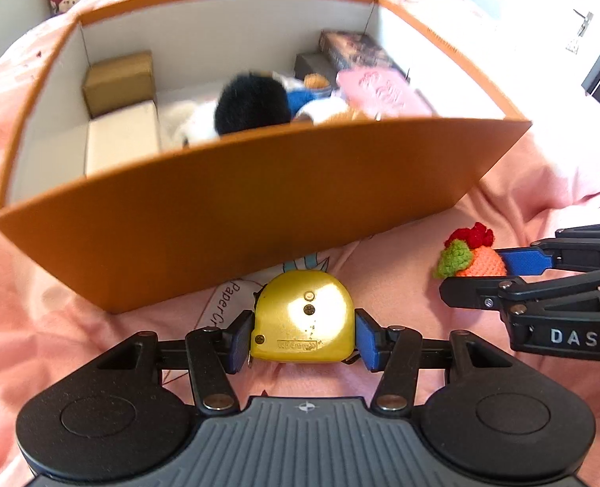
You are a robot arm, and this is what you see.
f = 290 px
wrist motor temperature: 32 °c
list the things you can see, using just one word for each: box, cloth, grippers, tape-measure, crochet
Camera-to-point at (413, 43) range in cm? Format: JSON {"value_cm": 22.2}
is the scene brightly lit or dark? brightly lit
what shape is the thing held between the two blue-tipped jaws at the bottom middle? rounded top, flat bottom
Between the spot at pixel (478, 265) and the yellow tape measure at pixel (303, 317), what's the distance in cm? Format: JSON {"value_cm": 11.1}
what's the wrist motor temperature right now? 32 °c
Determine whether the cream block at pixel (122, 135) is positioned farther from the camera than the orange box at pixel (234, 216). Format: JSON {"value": true}
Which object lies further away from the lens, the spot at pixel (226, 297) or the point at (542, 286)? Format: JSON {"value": "spot at pixel (226, 297)"}
